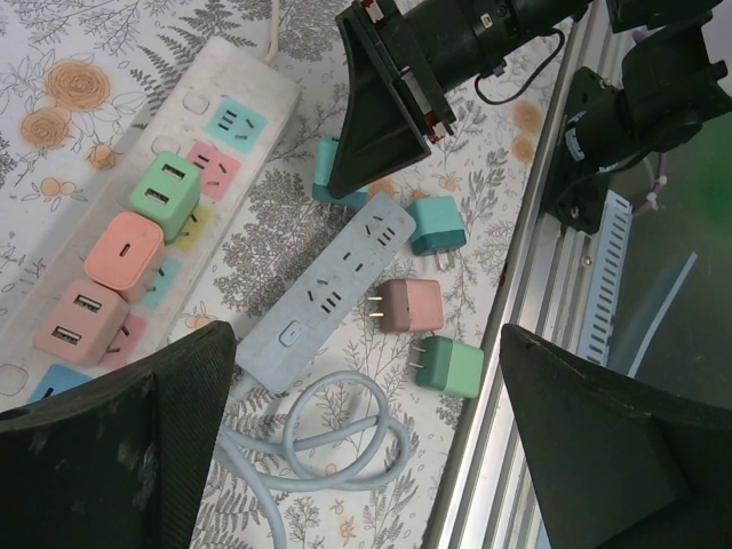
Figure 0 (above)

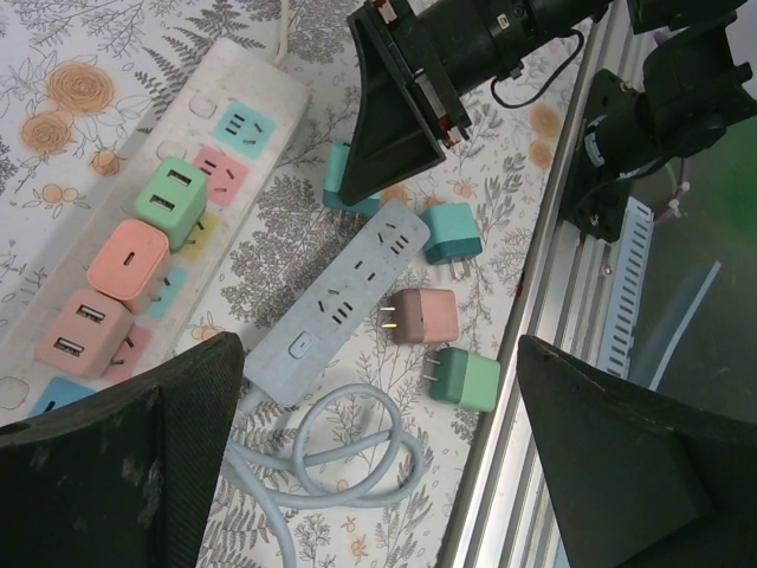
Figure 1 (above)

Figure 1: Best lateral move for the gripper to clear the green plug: right.
